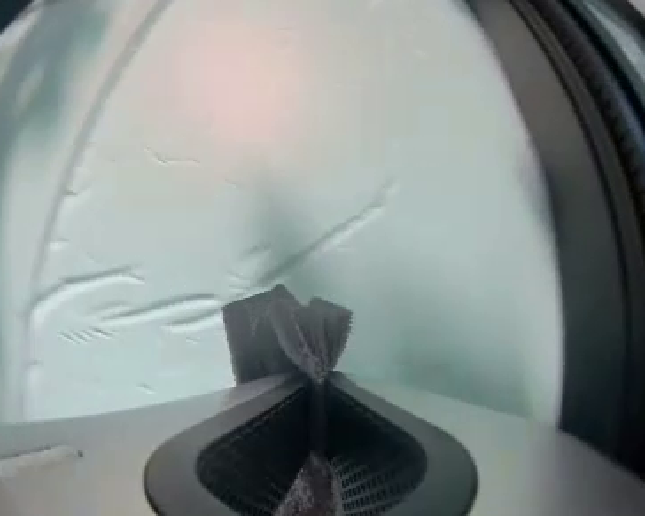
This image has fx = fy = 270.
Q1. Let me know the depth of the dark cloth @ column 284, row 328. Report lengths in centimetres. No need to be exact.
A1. The depth is 11 cm.

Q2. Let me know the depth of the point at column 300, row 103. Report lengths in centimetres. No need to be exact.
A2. The depth is 19 cm.

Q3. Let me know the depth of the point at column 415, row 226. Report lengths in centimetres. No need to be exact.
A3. The depth is 17 cm.

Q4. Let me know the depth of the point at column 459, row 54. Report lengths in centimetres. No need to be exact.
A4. The depth is 23 cm.

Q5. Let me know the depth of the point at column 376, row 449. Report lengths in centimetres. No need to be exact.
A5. The depth is 7 cm.

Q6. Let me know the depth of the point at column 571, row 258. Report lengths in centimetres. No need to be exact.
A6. The depth is 17 cm.

